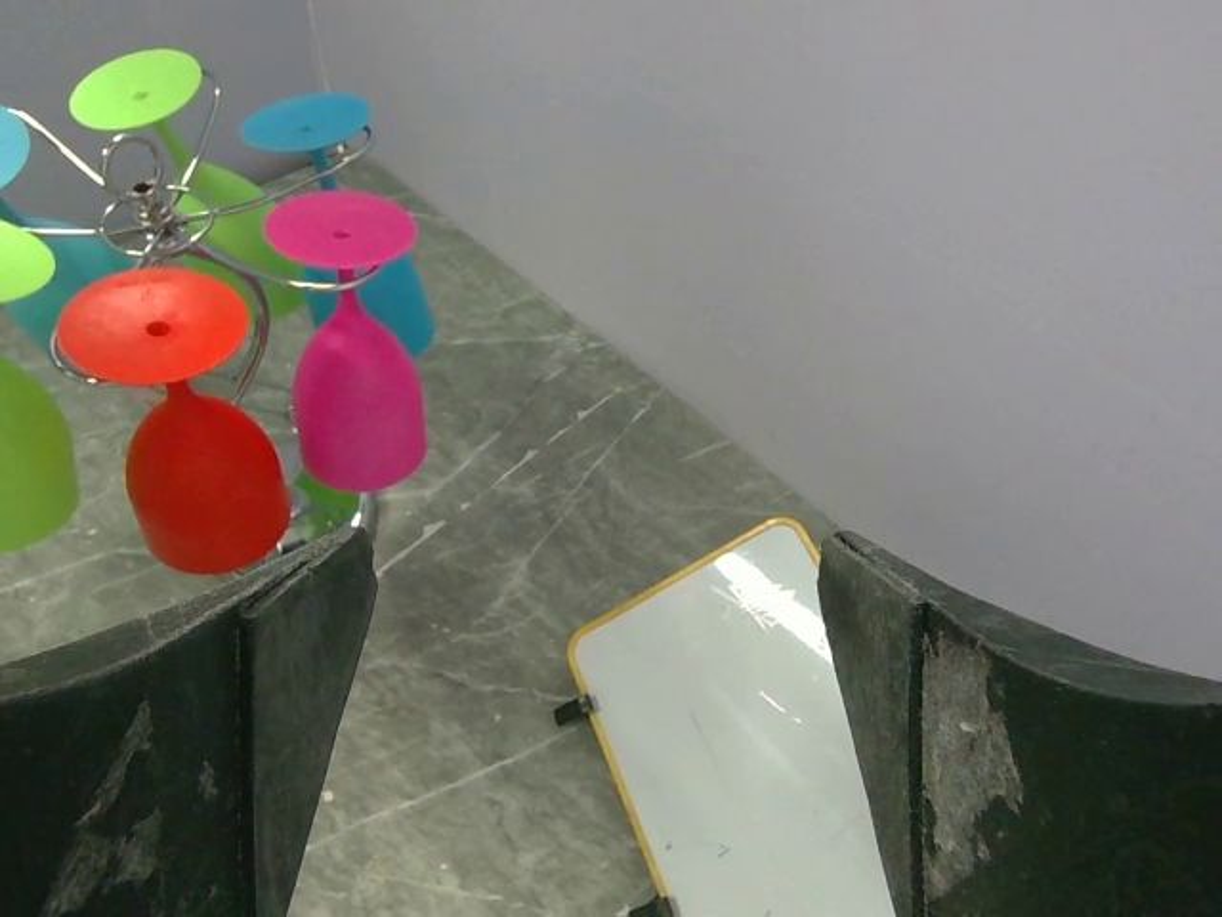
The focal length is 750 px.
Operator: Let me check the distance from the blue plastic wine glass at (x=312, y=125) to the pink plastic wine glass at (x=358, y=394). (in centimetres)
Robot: ~16.2 centimetres
